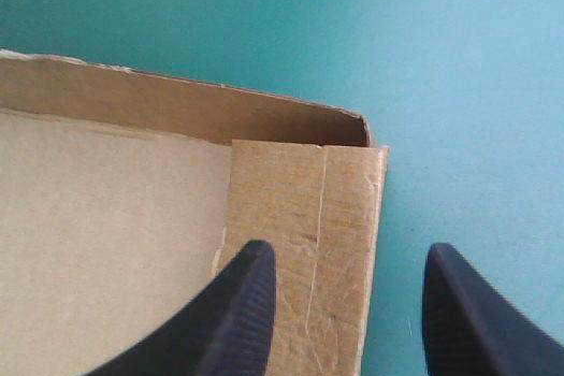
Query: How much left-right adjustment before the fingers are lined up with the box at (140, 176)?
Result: 13.3 cm to the left or so.
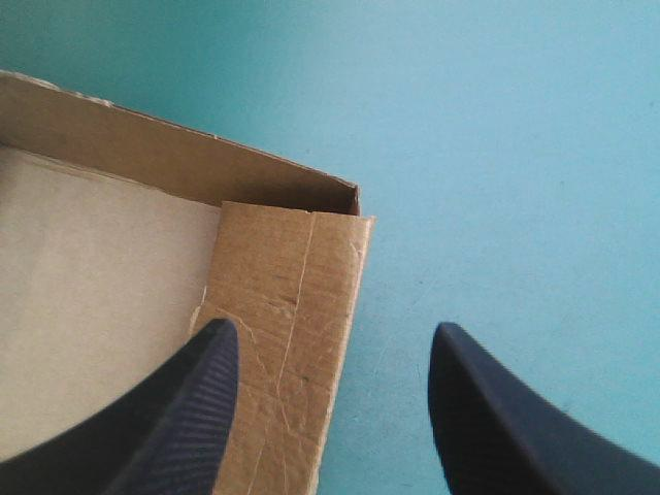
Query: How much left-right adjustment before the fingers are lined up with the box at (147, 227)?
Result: 11.0 cm to the left or so.
